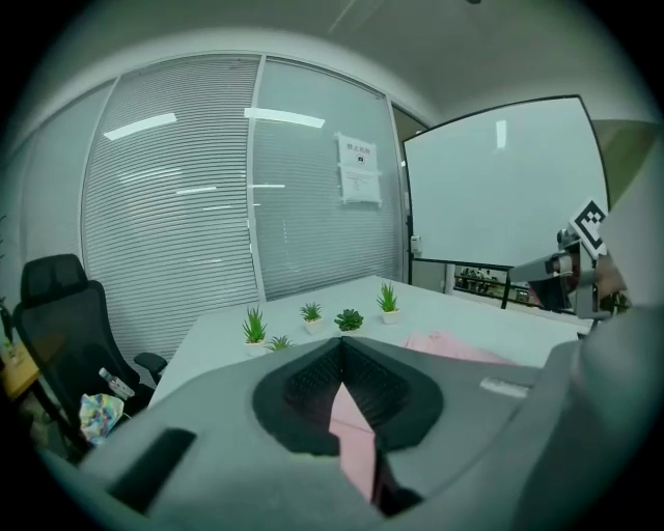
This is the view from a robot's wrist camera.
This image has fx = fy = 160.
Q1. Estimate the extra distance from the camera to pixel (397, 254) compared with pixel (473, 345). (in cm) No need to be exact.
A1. 95

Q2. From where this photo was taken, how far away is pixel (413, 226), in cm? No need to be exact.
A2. 103

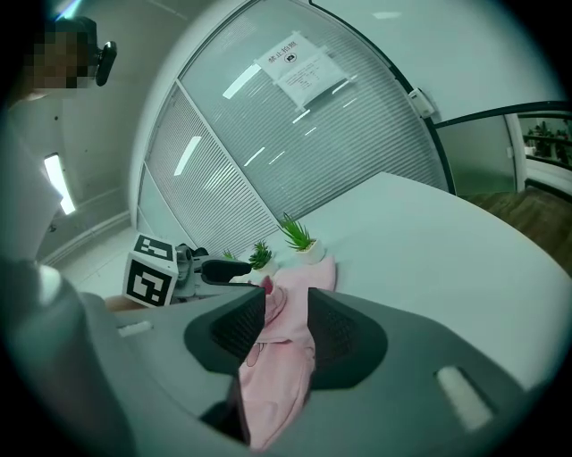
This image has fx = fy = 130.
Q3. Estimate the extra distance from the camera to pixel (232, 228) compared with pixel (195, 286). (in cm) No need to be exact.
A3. 94

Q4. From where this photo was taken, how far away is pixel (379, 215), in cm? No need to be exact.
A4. 29

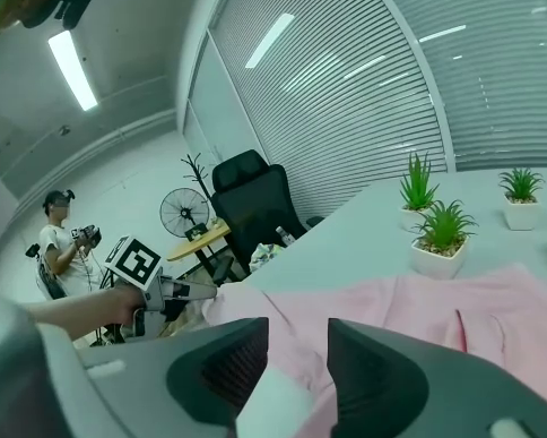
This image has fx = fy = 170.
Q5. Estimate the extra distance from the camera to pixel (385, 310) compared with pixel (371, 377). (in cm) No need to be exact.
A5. 9

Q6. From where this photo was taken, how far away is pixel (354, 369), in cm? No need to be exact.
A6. 6

